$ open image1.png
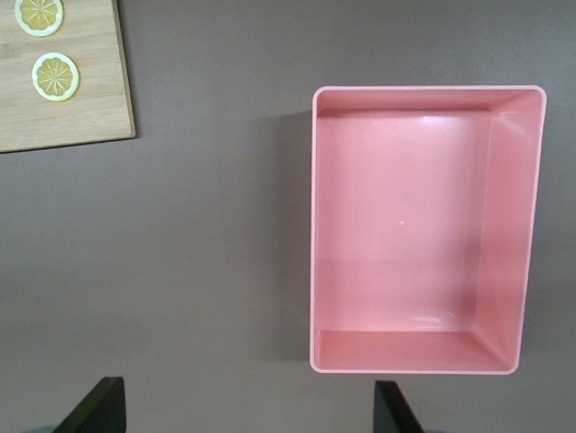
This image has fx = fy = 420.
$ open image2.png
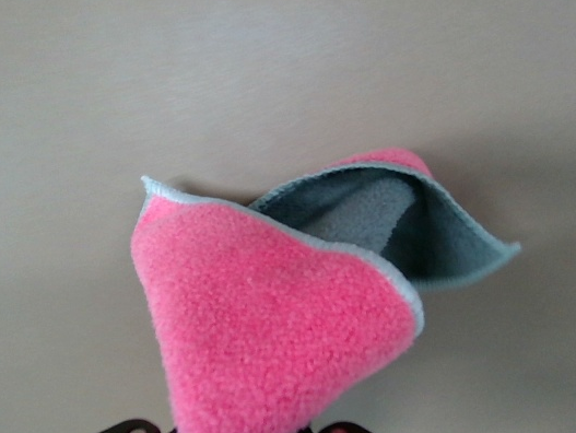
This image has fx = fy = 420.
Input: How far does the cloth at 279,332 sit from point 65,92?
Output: 173mm
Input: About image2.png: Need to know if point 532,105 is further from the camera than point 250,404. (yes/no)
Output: yes
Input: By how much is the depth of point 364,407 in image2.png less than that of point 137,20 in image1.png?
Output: 309mm
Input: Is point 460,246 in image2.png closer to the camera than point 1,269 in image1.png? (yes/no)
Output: yes
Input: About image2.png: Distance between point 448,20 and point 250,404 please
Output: 172mm
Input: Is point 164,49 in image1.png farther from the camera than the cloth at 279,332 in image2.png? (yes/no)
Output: yes
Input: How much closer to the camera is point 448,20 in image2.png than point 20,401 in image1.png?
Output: 422mm
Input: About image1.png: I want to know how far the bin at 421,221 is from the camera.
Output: 558mm
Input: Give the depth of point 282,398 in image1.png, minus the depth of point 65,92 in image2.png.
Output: 384mm
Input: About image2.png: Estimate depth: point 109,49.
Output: 205mm
